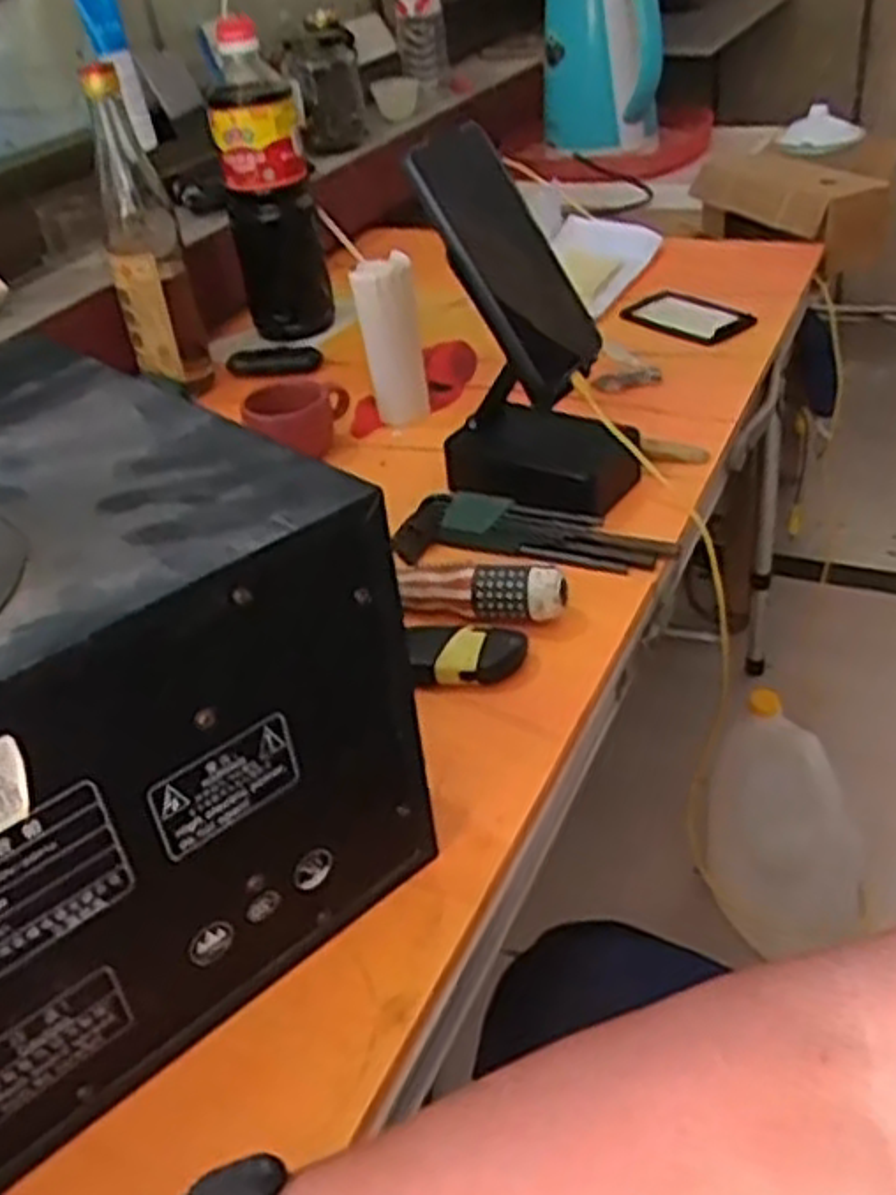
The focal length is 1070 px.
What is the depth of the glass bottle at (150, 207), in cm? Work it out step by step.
Endpoints: (98, 61), (179, 385)
Real size: about 27.4 cm
Apparent size = sqrt((179 - 98)^2 + (385 - 61)^2) = 334 px
Depth = focal length * real size / apparent size = 1070 * 27.4 / 334 = 87.8 cm
